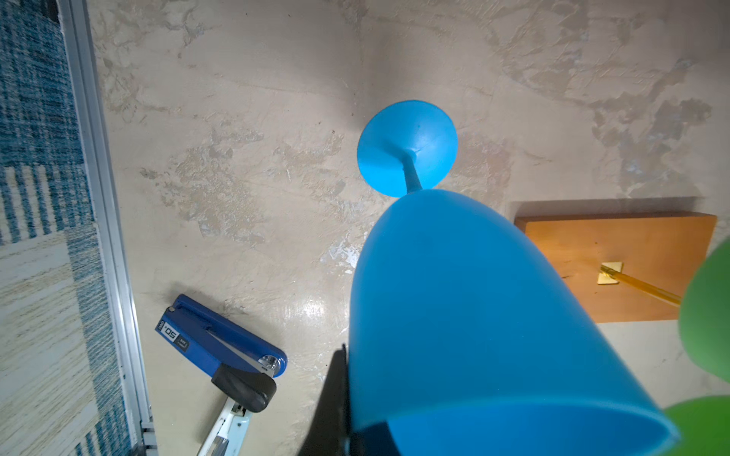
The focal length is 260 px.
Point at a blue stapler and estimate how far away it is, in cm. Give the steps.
Pixel: (242, 361)
Opposite edges: (160, 318), (276, 387)
Apparent span = sqrt((276 - 160)^2 + (387 - 318)^2) = 135 px
Real span ≈ 14.3 cm
Depth = focal length * real span / apparent span = 260 * 14.3 / 135 = 27.5 cm
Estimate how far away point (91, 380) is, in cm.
33.8
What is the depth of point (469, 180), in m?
0.283
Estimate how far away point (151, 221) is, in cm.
28.5
